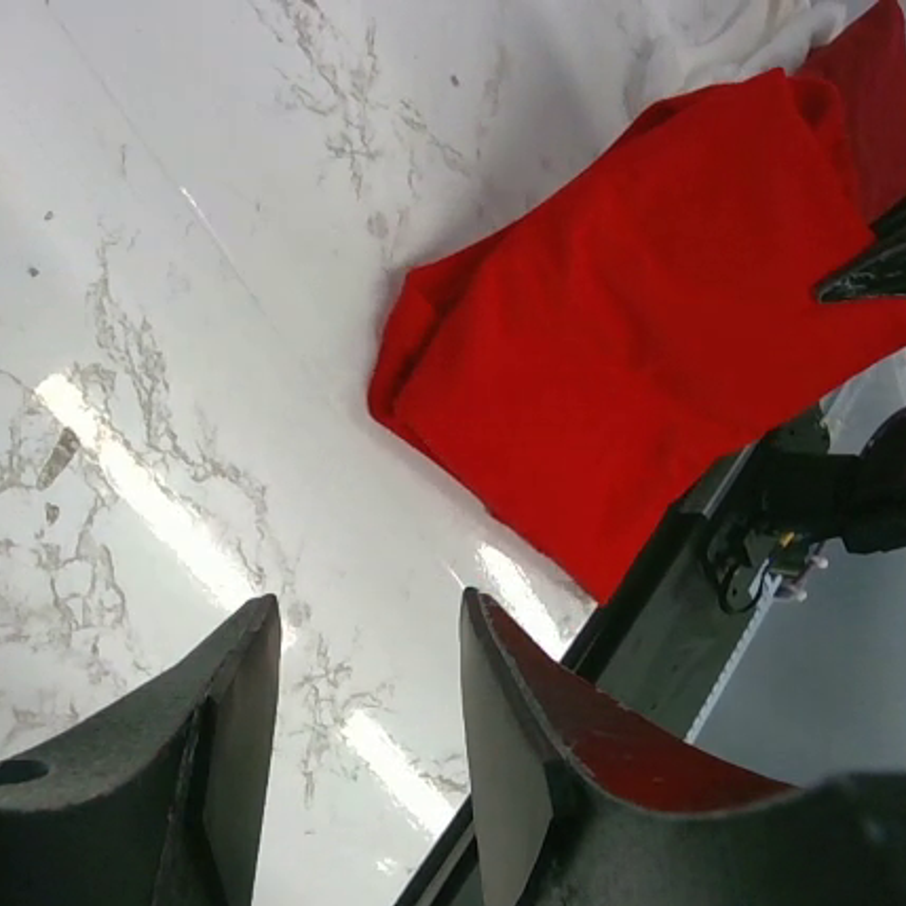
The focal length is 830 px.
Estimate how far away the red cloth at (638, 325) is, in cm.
37.4
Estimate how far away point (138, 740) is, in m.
0.083
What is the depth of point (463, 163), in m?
0.441
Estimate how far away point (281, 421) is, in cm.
38.5
